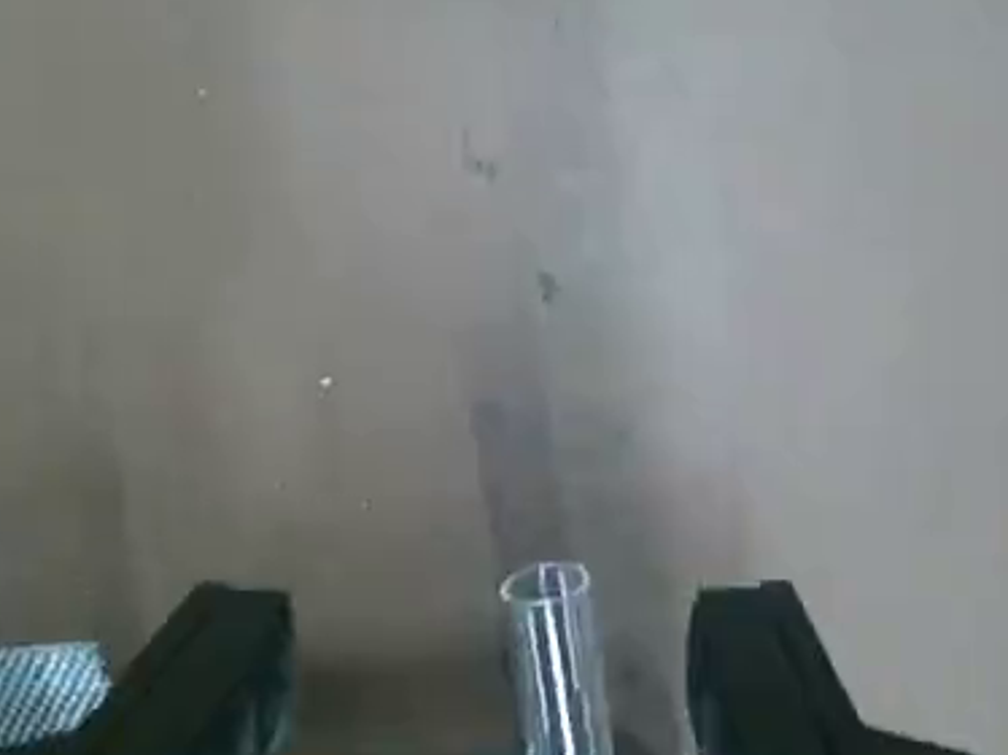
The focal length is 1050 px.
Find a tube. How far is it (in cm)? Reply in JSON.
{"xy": [559, 656], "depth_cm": 24.7}
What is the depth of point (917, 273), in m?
0.25
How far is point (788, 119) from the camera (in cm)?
25.5
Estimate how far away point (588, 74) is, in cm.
25.6
